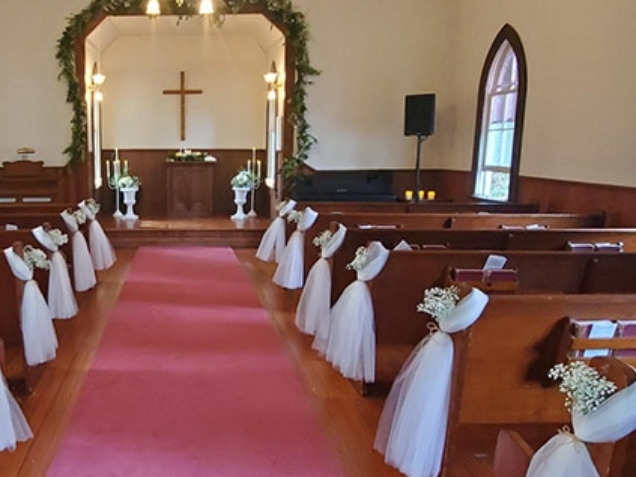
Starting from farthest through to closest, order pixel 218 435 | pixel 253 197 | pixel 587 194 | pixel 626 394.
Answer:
pixel 253 197 → pixel 587 194 → pixel 218 435 → pixel 626 394

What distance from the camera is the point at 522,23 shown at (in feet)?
24.3

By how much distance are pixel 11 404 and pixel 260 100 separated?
372 inches

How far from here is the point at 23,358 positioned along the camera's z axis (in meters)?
3.32

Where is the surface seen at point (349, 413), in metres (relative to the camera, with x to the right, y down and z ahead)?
(0.13, 0.96, 3.51)

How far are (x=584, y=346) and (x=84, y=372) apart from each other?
8.91 feet

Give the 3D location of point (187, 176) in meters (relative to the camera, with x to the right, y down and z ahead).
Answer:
(-2.35, -1.08, 10.43)

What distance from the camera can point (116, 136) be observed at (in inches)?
428

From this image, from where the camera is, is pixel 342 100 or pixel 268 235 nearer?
pixel 268 235

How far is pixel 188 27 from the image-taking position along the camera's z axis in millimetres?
10453

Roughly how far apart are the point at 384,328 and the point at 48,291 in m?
2.43

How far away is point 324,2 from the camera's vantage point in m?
8.77

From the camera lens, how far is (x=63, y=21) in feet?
26.3

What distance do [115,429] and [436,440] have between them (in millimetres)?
1553

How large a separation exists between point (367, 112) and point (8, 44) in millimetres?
5215

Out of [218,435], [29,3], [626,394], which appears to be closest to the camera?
[626,394]

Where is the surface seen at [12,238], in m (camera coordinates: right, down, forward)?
(-2.17, 0.00, 3.98)

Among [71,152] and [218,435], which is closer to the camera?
[218,435]

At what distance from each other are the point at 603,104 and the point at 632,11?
77 cm

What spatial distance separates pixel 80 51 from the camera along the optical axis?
26.5ft

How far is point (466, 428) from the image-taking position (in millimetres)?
3231

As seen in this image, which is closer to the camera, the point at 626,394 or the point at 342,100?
the point at 626,394

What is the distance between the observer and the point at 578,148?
21.3 feet
